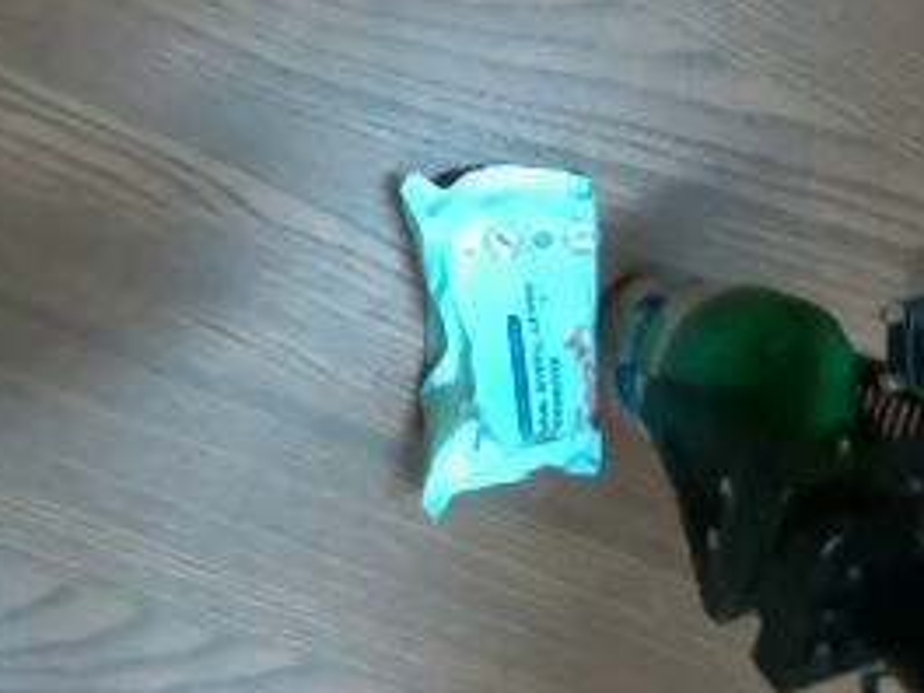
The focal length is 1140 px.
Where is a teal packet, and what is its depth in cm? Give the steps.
Position in the image: (505, 236)
Edge pixels: (496, 169), (520, 476)
Size in pixels = sqrt((520 - 496)^2 + (476 - 169)^2) = 308 px
Real size ≈ 11.5 cm
Distance from the camera = focal length * real size / size in pixels = 1140 * 11.5 / 308 = 42.6 cm
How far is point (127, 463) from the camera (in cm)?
41.1
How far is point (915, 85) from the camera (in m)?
0.491
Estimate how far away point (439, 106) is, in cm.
43.5
